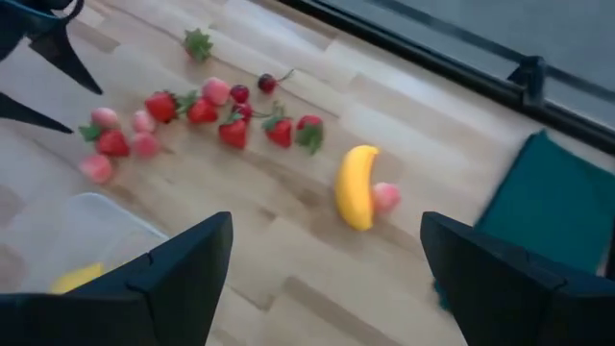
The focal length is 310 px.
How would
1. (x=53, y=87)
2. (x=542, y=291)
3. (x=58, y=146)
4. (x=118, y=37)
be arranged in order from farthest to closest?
(x=118, y=37) > (x=53, y=87) > (x=58, y=146) > (x=542, y=291)

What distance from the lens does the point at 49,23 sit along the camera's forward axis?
0.940ft

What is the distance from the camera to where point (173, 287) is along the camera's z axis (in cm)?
6.3

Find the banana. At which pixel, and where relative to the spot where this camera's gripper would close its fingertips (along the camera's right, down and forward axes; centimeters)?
[356,185], offset (4.1, -0.3, 21.2)

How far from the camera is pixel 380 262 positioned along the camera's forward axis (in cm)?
32.2

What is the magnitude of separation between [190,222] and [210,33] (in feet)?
0.88

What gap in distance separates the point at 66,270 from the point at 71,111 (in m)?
0.20

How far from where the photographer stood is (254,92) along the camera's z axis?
399mm

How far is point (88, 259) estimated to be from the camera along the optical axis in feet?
1.04

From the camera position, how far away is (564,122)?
37.3 cm

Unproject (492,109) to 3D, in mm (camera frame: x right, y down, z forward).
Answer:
(238, -79, 396)

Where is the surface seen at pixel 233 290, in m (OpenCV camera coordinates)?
(-0.072, 0.118, 0.309)

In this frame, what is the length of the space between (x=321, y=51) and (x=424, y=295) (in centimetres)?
32.5

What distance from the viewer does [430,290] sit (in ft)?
1.02

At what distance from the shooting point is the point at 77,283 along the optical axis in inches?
10.75

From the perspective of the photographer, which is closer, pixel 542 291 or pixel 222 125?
pixel 542 291

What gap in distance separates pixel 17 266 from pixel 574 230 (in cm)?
57.6
